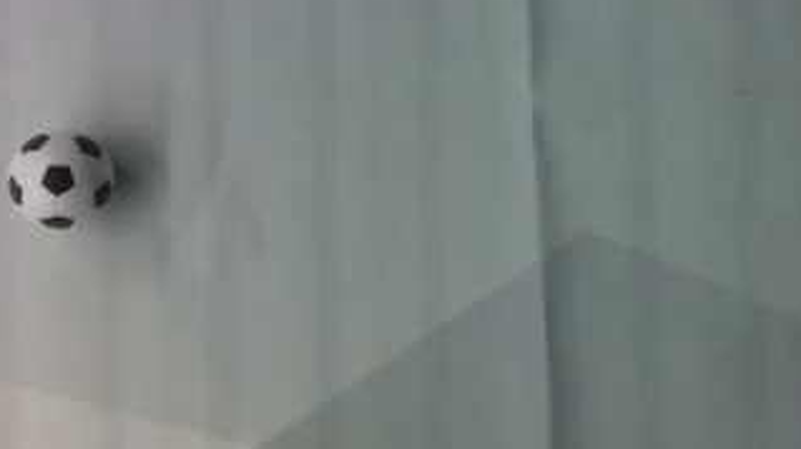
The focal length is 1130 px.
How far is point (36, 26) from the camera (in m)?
0.424
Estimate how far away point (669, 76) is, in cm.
42.9
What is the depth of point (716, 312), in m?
0.429
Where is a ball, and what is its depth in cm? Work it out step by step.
Pixel: (61, 169)
Endpoints: (14, 205), (104, 151)
Size in the image = √((104 - 14)² + (205 - 151)²) = 105 px
Physical size ≈ 3.5 cm
Distance = focal length · physical size / size in the image = 1130 · 3.5 / 105 = 37.7 cm
